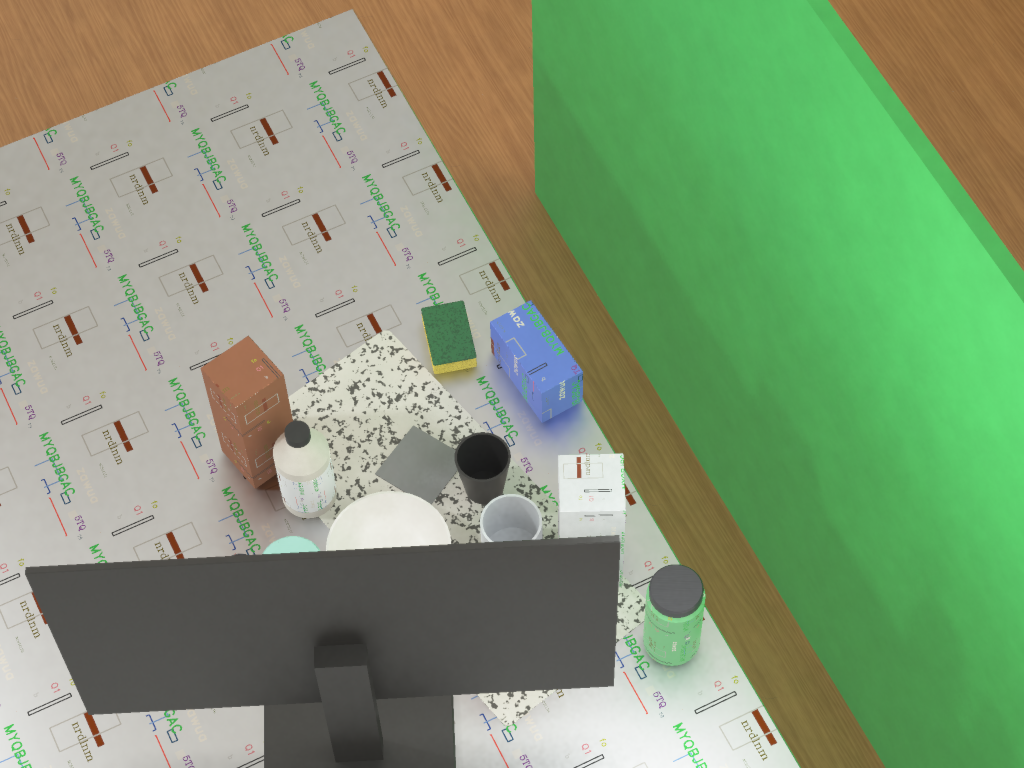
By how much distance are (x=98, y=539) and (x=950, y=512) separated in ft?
3.343

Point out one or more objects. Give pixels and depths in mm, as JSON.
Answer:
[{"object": "tile", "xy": [419, 465], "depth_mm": 2919}, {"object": "cup", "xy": [483, 466], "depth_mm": 2904}]

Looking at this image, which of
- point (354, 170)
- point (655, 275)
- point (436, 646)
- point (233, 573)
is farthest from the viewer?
point (655, 275)

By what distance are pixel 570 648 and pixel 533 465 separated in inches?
16.64

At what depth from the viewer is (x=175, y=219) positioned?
3115mm

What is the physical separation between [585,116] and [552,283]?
421mm

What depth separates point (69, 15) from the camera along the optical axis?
4.112 m

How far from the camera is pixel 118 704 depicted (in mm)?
2610

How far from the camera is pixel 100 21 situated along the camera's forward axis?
13.463 feet

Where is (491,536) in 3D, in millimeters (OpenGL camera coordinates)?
(-25, -184, -2866)

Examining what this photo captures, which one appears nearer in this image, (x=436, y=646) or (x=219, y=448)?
(x=436, y=646)

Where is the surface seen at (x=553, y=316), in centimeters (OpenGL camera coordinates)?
(6.6, 10.8, -378.5)

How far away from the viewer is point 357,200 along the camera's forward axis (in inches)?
123.01

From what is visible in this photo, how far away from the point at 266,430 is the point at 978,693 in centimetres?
92.7

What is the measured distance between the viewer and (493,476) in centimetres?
290.7

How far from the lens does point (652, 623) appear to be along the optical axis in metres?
2.704

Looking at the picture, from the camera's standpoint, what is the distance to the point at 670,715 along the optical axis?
2752mm

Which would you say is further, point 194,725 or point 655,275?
point 655,275
